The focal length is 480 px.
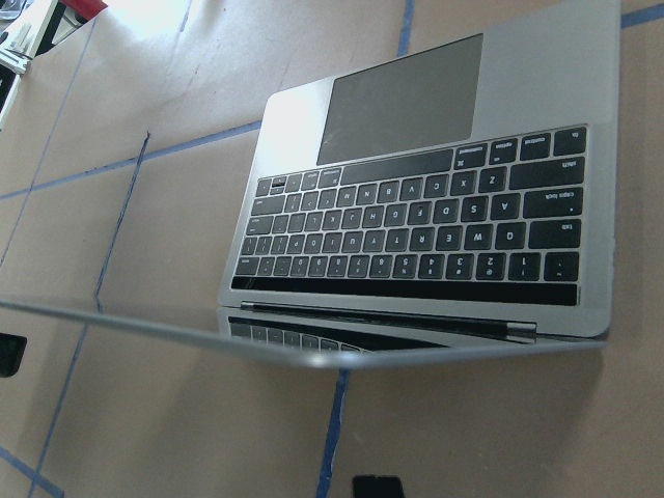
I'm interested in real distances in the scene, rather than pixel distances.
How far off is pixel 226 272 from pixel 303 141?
0.14m

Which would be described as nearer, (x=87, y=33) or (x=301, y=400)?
(x=301, y=400)

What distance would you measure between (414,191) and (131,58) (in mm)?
670

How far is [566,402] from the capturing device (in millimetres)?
239

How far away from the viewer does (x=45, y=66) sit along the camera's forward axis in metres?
1.16

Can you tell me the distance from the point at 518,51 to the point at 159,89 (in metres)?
0.53

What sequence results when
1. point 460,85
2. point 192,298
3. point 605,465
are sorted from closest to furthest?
point 605,465, point 460,85, point 192,298

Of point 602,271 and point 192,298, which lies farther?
point 192,298

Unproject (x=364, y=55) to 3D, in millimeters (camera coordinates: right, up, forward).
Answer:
(28, 171, 428)

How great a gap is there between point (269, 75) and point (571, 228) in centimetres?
36.8

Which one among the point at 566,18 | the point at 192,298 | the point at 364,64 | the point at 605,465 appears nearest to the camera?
the point at 605,465

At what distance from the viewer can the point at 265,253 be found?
408mm

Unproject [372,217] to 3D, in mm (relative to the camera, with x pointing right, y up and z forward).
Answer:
(29, 22, 346)

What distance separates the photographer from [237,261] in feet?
1.41

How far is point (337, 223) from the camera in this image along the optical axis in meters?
0.37

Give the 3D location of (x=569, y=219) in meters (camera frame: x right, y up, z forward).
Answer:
(0.127, 0.015, 0.259)

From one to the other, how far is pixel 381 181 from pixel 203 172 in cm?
25.4

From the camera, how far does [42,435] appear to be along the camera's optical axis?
56.1 centimetres

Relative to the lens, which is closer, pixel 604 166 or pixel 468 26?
pixel 604 166

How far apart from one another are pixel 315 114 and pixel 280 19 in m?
0.18

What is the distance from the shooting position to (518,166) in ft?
0.95

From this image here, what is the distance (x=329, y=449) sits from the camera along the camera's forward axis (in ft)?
1.03

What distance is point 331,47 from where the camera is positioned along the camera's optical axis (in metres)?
0.46
